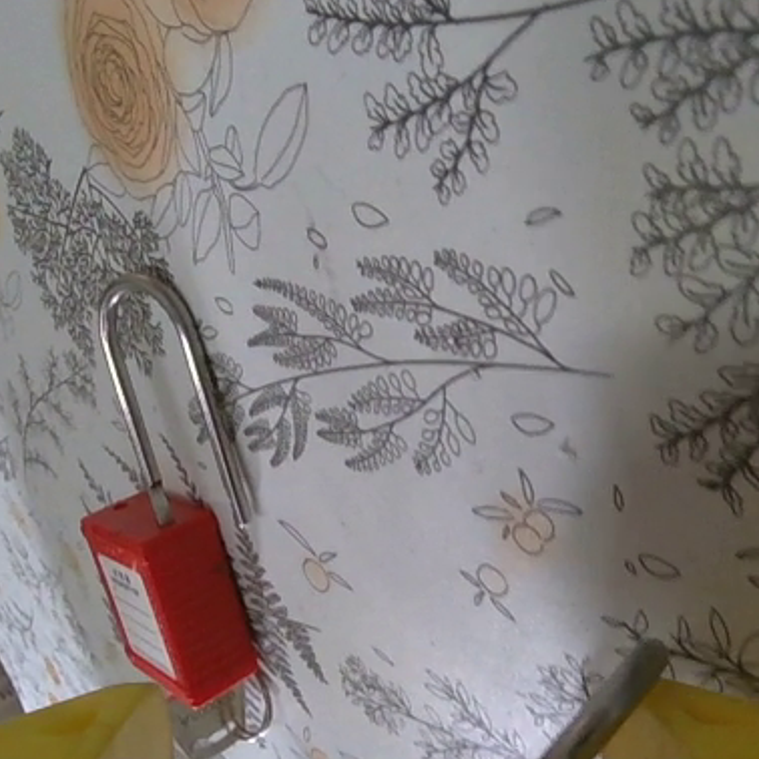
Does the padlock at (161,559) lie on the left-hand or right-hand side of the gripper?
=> left
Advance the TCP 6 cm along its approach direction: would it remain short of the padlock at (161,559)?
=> yes
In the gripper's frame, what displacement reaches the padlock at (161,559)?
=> left 5.1 cm; down 3.4 cm; forward 8.1 cm
